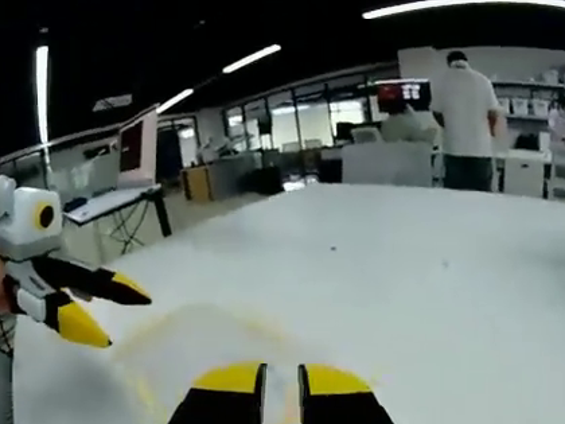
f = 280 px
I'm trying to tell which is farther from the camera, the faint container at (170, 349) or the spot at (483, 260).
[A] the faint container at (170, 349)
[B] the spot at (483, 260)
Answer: B
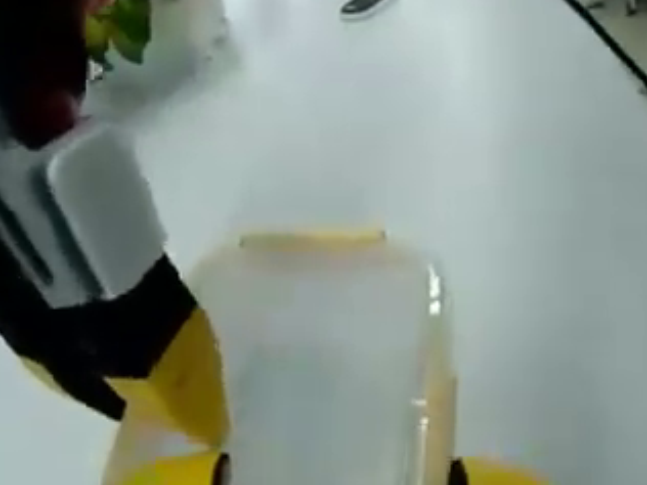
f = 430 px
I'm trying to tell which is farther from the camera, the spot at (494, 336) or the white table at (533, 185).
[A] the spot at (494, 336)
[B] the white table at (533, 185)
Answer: B
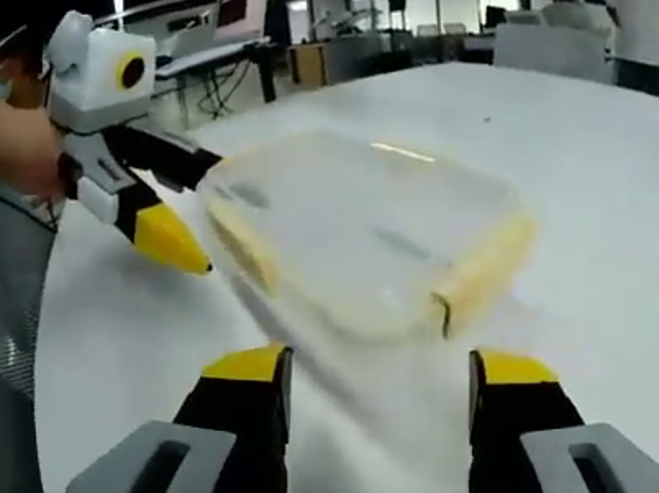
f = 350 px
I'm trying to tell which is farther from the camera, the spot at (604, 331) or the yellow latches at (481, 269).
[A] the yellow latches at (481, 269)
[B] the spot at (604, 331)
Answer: B
